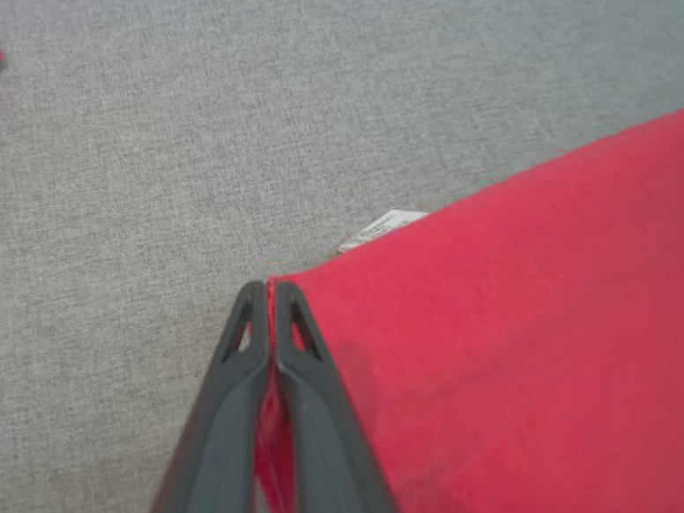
- The surface at column 645, row 377 to the surface at column 672, row 345, how far, in cm?
- My estimate is 1.5 cm.
- distance camera the surface at column 672, row 345
Report lengths in cm.
- The surface at column 672, row 345 sits about 14.9 cm away.
- depth from camera for the red cloth near column 554, row 322
Report lengths in cm.
- 14.6 cm from the camera.
- Tell me the distance from the camera to the surface at column 3, row 216. Report lengths in cm.
- The depth is 13.5 cm.
